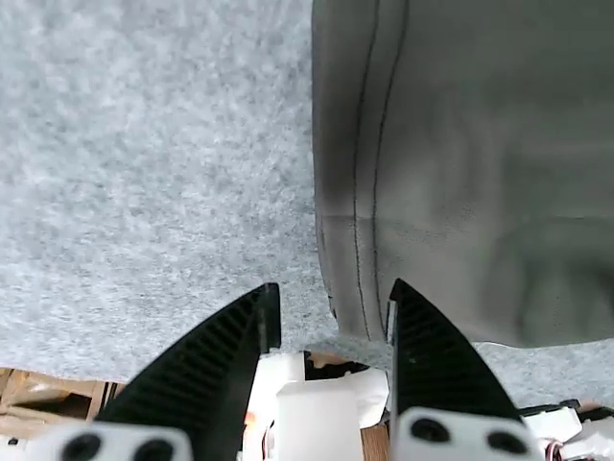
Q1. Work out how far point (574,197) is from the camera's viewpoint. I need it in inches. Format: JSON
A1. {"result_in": 6.0}

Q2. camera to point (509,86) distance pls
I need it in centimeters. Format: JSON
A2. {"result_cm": 12.5}

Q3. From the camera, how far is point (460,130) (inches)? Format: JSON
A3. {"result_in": 5.3}

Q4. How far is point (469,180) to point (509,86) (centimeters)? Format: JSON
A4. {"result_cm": 3.1}

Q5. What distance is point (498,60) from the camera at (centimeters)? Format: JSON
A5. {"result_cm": 12.0}

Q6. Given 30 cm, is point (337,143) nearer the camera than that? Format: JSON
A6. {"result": true}

